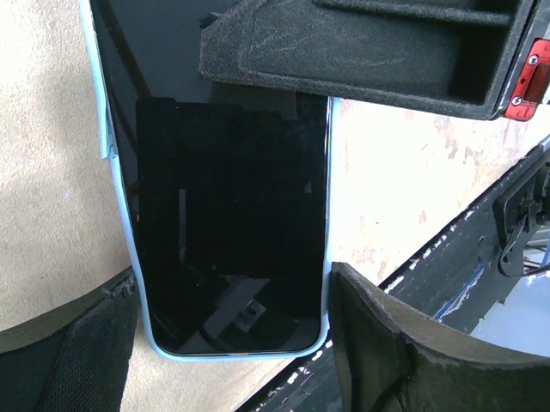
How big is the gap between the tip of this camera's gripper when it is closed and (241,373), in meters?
0.077

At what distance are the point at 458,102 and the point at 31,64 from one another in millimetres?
132

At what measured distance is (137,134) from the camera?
11.9cm

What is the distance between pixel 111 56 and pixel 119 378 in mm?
101

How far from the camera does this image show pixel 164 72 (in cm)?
11.6

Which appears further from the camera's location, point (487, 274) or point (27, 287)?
point (487, 274)

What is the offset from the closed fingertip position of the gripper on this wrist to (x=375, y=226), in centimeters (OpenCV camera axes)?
(8.0, -1.3, 10.1)

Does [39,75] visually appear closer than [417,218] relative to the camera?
Yes

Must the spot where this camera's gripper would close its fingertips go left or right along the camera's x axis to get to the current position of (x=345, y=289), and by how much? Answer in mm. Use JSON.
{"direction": "right", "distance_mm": 37}

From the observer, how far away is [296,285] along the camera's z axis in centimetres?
13.9

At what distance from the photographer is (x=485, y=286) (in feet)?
1.173

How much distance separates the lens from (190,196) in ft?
0.414

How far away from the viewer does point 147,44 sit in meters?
0.114

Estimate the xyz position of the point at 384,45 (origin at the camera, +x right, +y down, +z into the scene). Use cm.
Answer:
(2.9, -4.3, 10.0)

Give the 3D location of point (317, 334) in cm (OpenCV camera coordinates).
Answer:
(1.7, 5.1, 14.6)

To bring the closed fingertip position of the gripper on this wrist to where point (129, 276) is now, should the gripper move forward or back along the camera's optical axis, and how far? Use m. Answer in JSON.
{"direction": "back", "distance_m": 0.022}

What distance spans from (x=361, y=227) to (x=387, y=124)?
0.070 m

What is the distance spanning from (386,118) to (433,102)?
147 mm

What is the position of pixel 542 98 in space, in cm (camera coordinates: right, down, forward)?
(6.7, -2.7, 9.4)

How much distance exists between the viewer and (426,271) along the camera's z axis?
0.292 m

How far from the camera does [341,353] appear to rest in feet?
0.439

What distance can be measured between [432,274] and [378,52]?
0.241m

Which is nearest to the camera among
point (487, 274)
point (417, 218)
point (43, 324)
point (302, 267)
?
point (43, 324)

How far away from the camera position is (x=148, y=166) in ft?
0.401

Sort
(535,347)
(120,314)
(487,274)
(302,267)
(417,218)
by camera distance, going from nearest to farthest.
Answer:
1. (120,314)
2. (302,267)
3. (417,218)
4. (487,274)
5. (535,347)

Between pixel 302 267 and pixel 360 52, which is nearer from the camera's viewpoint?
pixel 360 52

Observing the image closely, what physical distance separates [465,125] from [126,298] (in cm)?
29.6
